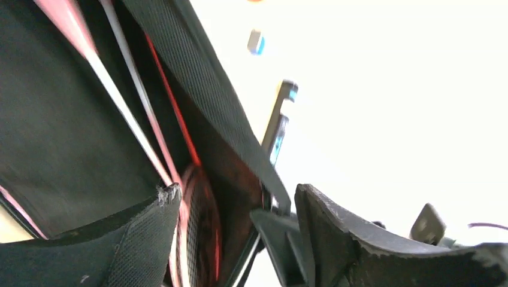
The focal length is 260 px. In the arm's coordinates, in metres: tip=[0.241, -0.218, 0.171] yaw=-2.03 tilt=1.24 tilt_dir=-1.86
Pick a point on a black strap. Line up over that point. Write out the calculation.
Black strap: at (166, 18)
Where the gripper would land: (39, 133)
Error right in the picture ≈ 0.028 m
Error up in the picture ≈ 0.082 m
Picture right, in the arm's axes = (cos(yaw), sin(yaw)) = (cos(-2.03), sin(-2.03)) = (-0.443, -0.896)
Picture up, in the arm's axes = (-sin(yaw), cos(yaw)) = (0.896, -0.443)
Move = error right × picture right + error up × picture up = 0.028 × (-0.443, -0.896) + 0.082 × (0.896, -0.443) = (0.061, -0.061) m
New position = tip + move = (0.241, -0.218) + (0.061, -0.061) = (0.302, -0.279) m
Distance to move = √(0.061² + (-0.061)²) = 0.086 m
Lined up before moving (within 0.02 m)? 0.086 ≥ 0.02, so no
